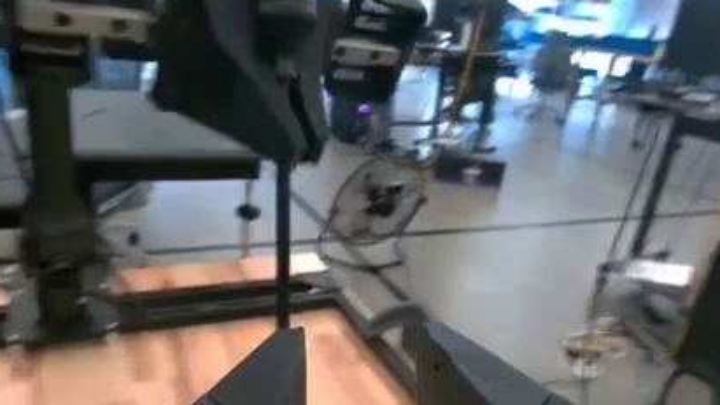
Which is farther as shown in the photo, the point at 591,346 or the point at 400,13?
the point at 591,346

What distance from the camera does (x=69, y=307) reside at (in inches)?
24.91

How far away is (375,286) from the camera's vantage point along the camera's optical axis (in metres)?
2.66

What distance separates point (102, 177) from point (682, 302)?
2.48 m

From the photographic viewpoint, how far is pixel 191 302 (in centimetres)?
73.5

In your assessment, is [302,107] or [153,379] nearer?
[302,107]

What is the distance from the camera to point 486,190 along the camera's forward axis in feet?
13.90

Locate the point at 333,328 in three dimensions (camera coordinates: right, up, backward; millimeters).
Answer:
(-36, -168, -743)

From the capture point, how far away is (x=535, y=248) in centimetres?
334.4

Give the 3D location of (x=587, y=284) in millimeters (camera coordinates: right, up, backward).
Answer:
(1145, -422, -2947)

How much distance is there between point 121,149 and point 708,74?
2440 mm

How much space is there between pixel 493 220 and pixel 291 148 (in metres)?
3.61

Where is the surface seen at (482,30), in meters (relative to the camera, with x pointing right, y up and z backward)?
(0.895, 1.263, -4.409)

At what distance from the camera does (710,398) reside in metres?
1.94

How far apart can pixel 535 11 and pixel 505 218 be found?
2486 mm

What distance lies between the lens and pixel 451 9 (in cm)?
445.9

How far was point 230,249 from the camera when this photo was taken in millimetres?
2716

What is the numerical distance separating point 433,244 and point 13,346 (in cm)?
272.3

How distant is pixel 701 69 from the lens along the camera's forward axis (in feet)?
8.26

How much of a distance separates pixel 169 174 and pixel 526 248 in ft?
8.89

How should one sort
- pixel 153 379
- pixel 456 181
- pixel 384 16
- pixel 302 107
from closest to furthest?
pixel 302 107, pixel 384 16, pixel 153 379, pixel 456 181

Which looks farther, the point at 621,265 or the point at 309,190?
the point at 309,190

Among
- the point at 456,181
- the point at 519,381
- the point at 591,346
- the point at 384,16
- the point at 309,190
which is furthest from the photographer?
the point at 456,181
